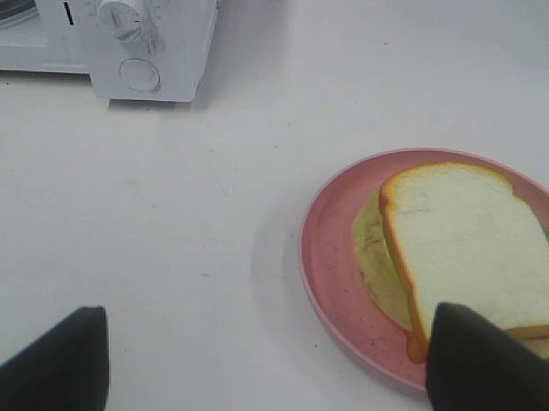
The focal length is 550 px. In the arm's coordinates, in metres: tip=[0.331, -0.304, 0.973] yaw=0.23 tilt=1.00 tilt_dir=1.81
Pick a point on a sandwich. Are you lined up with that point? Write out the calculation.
Sandwich: pixel (475, 256)
Going straight down, the gripper lands: below the picture
Error right in the picture ≈ 0.140 m
Error up in the picture ≈ 0.141 m
Picture right, in the arm's axes = (cos(yaw), sin(yaw)) = (cos(0.23), sin(0.23)) = (0.974, 0.228)
Picture up, in the arm's axes = (-sin(yaw), cos(yaw)) = (-0.228, 0.974)
Move = error right * picture right + error up * picture up = 0.140 * (0.974, 0.228) + 0.141 * (-0.228, 0.974) = (0.104, 0.169) m
Goal = tip + move = (0.331, -0.304) + (0.104, 0.169) = (0.435, -0.135) m
Length of the move = sqrt(0.104^2 + 0.169^2) = 0.198 m
Lined up (within 0.02 m)? 0.198 >= 0.02, so no
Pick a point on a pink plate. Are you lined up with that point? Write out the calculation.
Pink plate: pixel (330, 278)
Going straight down, the gripper lands: below the picture
Error right in the picture ≈ 0.051 m
Error up in the picture ≈ 0.149 m
Picture right, in the arm's axes = (cos(yaw), sin(yaw)) = (cos(0.23), sin(0.23)) = (0.974, 0.228)
Picture up, in the arm's axes = (-sin(yaw), cos(yaw)) = (-0.228, 0.974)
Move = error right * picture right + error up * picture up = 0.051 * (0.974, 0.228) + 0.149 * (-0.228, 0.974) = (0.016, 0.157) m
Goal = tip + move = (0.331, -0.304) + (0.016, 0.157) = (0.347, -0.147) m
Length of the move = sqrt(0.016^2 + 0.157^2) = 0.158 m
Lined up (within 0.02 m)? 0.158 >= 0.02, so no
